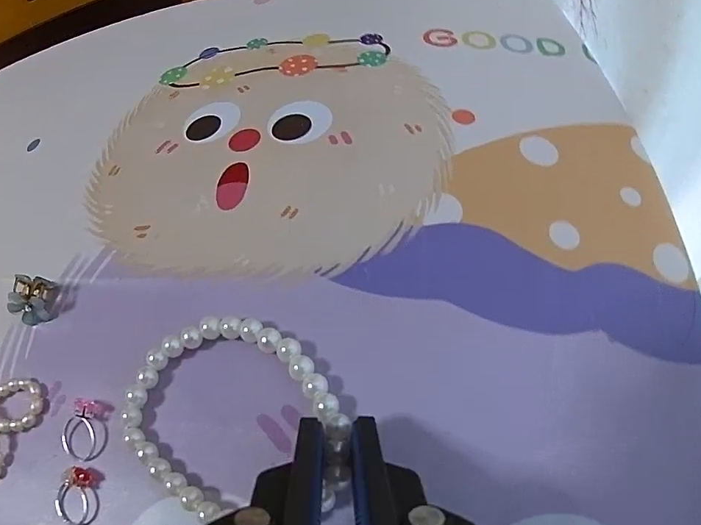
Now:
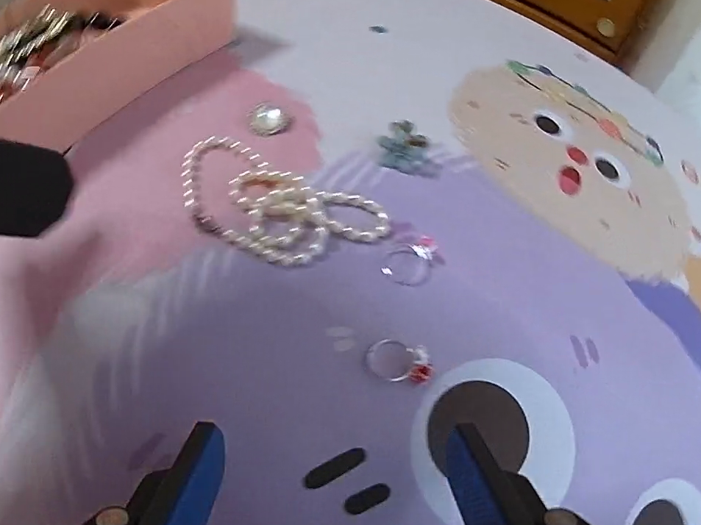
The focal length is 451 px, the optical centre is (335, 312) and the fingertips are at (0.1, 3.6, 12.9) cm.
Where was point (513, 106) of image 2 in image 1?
[160, 137]
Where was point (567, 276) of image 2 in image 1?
[239, 331]
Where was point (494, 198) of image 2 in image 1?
[133, 286]
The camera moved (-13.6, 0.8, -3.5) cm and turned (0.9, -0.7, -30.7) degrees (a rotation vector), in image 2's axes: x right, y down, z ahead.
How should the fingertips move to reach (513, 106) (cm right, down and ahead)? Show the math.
In image 1: (160, 137)
Lens distortion: too large to triangulate
Depth by eye ≈ 23.7 cm
Right of the camera ≈ 10.8 cm
Down from the camera ≈ -12.5 cm
Offset = (right, down, depth) - fingertips = (10.8, -12.5, 23.7) - (0.1, 3.6, 12.9) = (10.7, -16.1, 10.8) cm
Between the fingers? no
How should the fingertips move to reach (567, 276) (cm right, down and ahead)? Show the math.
In image 1: (239, 331)
Lens distortion: too large to triangulate
Depth by eye ≈ 18.5 cm
Right of the camera ≈ 10.6 cm
Down from the camera ≈ -1.7 cm
Offset = (right, down, depth) - fingertips = (10.6, -1.7, 18.5) - (0.1, 3.6, 12.9) = (10.5, -5.3, 5.6) cm
Between the fingers? no
